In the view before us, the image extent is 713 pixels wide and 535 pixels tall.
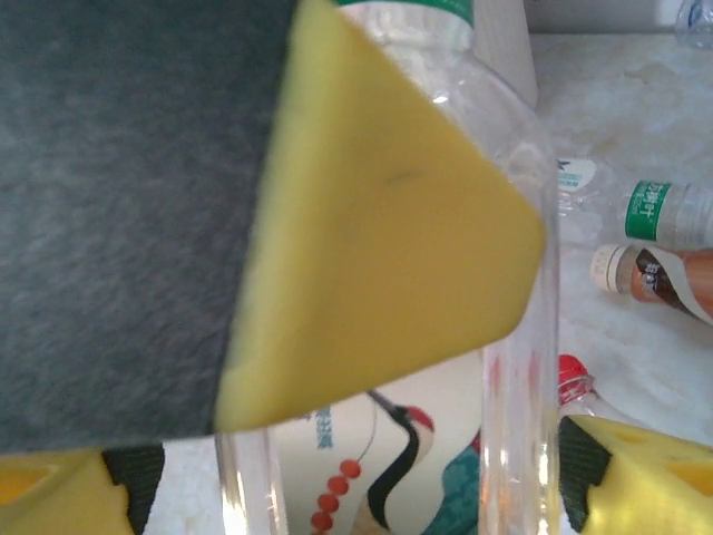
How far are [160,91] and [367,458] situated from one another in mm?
66

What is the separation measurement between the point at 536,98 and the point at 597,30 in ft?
0.427

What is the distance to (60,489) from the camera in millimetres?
65

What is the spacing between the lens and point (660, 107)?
1.256ft

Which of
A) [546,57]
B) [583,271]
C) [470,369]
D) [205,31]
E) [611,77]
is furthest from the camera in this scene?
[546,57]

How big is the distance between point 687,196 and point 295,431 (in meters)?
0.301

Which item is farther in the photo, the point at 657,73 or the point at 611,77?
the point at 611,77

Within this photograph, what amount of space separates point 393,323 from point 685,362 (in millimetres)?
298

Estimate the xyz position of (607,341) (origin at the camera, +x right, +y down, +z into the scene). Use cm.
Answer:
(16.8, 4.6, 29.1)

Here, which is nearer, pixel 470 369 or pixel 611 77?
pixel 470 369

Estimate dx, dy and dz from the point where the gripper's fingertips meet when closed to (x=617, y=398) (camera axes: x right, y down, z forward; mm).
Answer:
(161, 43, 175)

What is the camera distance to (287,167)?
0.033 meters

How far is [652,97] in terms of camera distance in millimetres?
394

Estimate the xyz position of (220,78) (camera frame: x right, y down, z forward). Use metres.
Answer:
(-0.010, -0.015, 0.033)

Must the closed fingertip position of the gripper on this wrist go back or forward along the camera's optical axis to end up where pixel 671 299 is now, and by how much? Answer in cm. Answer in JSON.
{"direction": "forward", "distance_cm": 16.6}

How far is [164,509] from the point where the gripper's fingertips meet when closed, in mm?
390

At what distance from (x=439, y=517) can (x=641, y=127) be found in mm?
417

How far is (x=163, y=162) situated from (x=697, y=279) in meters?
0.295

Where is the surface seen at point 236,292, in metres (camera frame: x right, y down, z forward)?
(-0.010, 0.002, 0.035)

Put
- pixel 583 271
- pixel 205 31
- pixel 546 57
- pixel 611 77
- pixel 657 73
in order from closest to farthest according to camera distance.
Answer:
pixel 205 31 → pixel 583 271 → pixel 657 73 → pixel 611 77 → pixel 546 57

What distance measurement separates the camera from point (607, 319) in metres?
0.299

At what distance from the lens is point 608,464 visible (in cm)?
7.6

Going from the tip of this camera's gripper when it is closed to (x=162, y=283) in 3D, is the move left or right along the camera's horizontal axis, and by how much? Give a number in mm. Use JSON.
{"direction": "left", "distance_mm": 16}

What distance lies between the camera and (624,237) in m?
0.304

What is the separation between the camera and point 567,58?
1.594 feet

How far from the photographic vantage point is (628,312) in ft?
0.967
